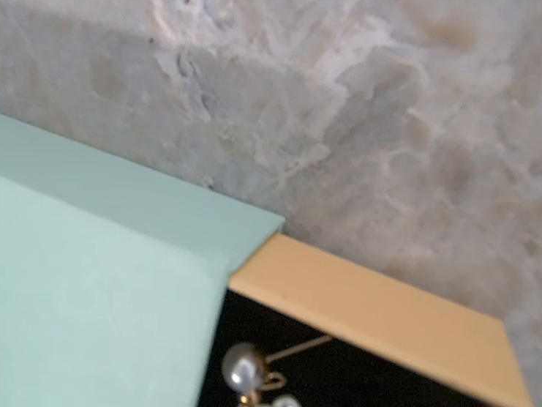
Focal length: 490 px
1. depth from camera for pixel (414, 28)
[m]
Somewhere near 0.093 m.
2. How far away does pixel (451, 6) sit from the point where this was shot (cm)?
Close to 9.1 cm.
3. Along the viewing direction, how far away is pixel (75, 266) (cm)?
Maybe 7.8 cm.
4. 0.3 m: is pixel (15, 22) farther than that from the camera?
no
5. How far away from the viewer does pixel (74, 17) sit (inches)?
Approximately 4.4 in.
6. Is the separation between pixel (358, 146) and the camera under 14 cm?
yes
